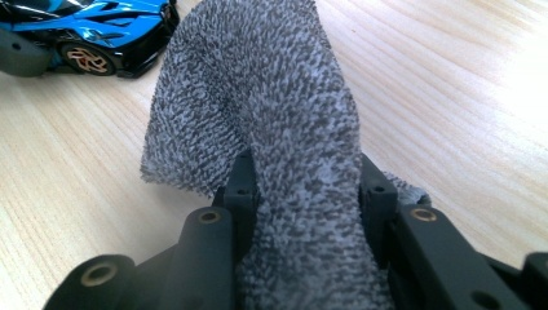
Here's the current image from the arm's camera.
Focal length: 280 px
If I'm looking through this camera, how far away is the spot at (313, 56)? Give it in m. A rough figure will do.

0.08

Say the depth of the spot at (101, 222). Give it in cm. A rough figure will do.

11

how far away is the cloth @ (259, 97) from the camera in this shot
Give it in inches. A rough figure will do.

3

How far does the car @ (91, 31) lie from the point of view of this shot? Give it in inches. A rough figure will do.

5

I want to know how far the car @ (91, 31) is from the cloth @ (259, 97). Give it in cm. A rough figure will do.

10

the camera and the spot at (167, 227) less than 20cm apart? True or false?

true

